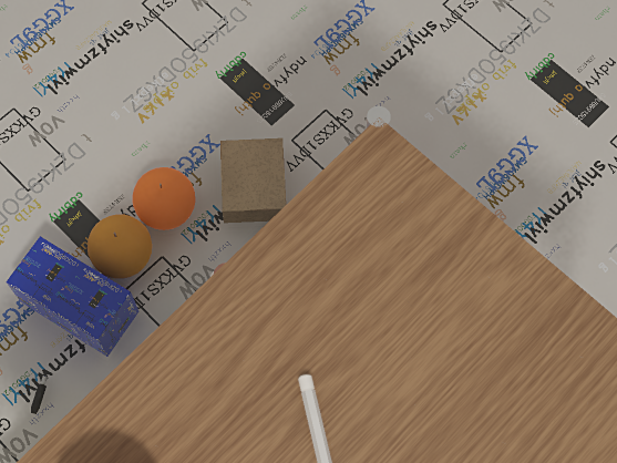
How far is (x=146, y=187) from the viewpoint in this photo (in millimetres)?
1306

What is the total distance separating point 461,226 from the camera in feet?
2.435

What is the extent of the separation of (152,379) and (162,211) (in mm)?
619

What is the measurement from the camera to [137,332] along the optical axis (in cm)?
131.4

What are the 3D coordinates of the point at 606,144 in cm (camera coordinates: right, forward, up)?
(38.2, 141.8, 11.2)

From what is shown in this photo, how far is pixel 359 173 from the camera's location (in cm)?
75.4

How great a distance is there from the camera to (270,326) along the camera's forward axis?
0.714 metres

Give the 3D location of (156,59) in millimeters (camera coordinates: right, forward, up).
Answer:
(-202, 1445, 230)

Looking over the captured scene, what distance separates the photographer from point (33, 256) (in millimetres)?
1258

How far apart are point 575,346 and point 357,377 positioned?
143mm

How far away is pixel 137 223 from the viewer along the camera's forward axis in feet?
4.271

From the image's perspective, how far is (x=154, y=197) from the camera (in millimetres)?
1301

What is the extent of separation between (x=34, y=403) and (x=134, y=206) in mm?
262

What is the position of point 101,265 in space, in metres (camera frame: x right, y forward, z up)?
(-0.246, 1.287, -0.040)

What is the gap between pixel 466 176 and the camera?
1397 millimetres
